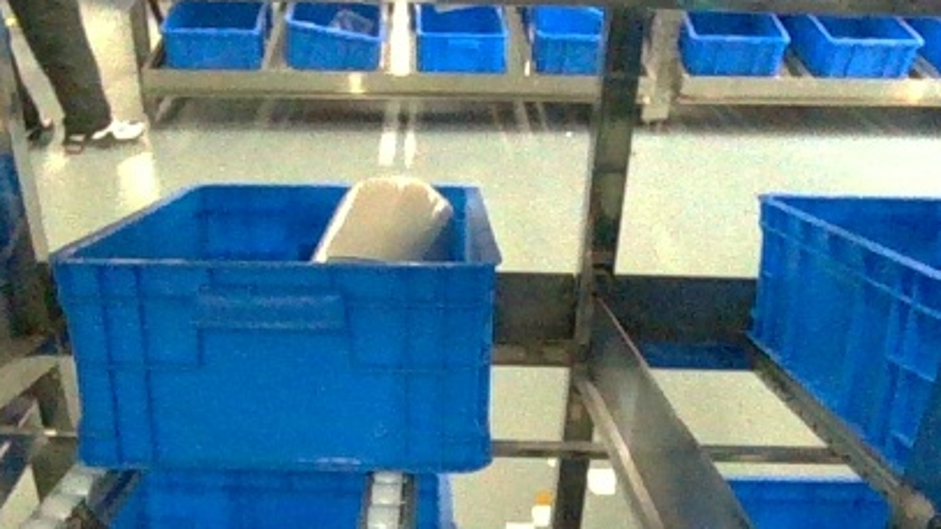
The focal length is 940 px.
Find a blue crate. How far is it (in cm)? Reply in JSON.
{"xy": [230, 352], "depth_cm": 67.3}
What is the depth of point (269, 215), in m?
1.042
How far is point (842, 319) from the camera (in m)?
0.832
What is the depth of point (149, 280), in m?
0.653
